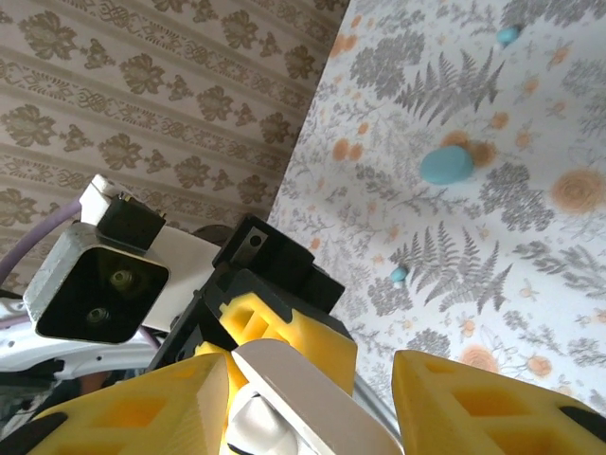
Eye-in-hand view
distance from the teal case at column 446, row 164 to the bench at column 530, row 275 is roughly 14.9 centimeters
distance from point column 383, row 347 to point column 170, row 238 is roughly 37.2 centimeters
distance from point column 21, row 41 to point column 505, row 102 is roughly 66.9 centimeters
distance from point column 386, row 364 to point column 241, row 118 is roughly 53.6 centimeters
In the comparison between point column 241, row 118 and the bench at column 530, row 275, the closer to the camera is the bench at column 530, row 275.
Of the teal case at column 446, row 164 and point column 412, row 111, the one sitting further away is point column 412, row 111.
